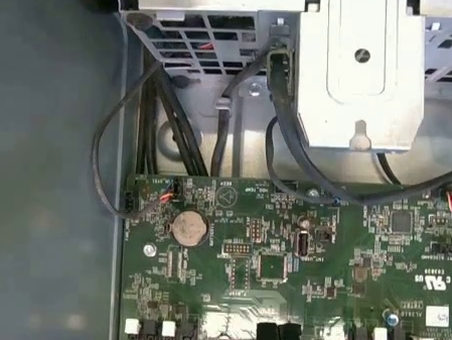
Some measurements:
Find the true width of the round coin battery. Use centimetres. Digits only.
2.0
From the camera, how far is the round coin battery (centimetres)? Digits only.
22.8
I'd like to know the distance between the silvery drive bracket @ [360, 68] and the round coin battery @ [188, 228]. Use centimetres. Digits only.
12.9
